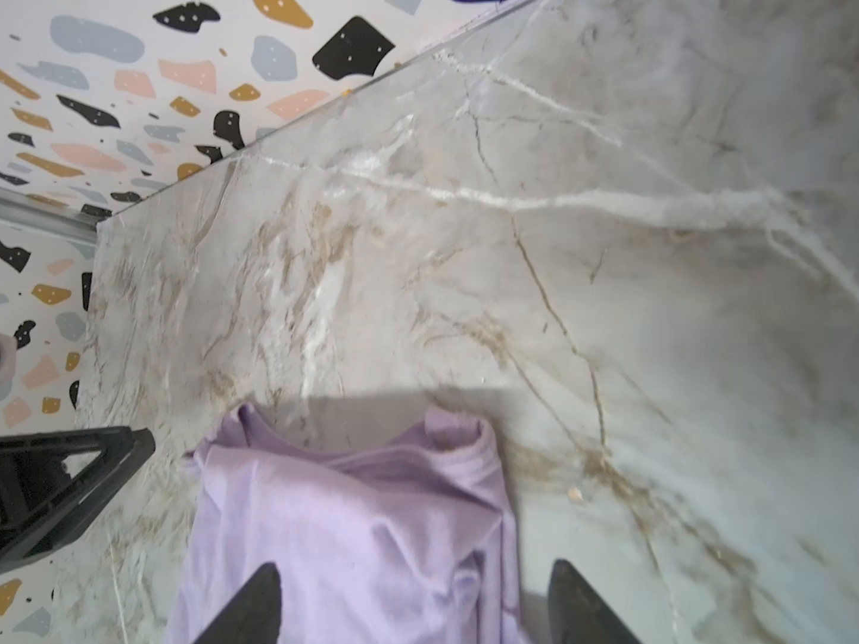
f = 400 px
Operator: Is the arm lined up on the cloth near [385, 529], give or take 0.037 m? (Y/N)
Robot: N
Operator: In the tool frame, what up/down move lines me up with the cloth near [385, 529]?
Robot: Down by 47 mm
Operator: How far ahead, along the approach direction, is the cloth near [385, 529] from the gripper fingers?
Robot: About 55 mm
